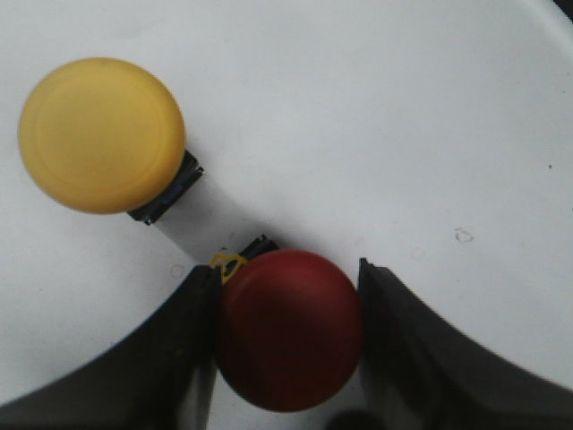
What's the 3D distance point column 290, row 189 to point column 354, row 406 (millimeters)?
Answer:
approx. 97 mm
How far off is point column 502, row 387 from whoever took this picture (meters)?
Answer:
approx. 0.067 m
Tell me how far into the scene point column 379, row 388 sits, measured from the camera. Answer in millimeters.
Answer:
approx. 102 mm
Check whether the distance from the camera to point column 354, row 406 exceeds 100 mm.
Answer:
yes
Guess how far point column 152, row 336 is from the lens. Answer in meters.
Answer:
approx. 0.083 m
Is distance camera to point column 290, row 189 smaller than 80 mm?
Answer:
no
